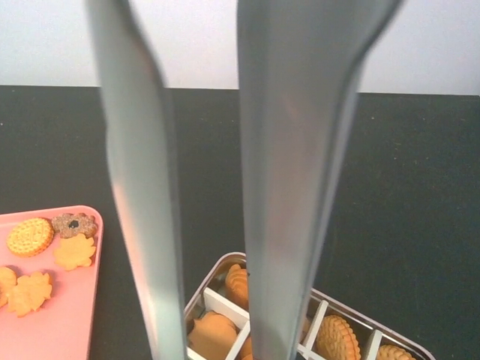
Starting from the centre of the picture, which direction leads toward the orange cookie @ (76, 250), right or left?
Left
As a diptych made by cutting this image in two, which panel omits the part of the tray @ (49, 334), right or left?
Right
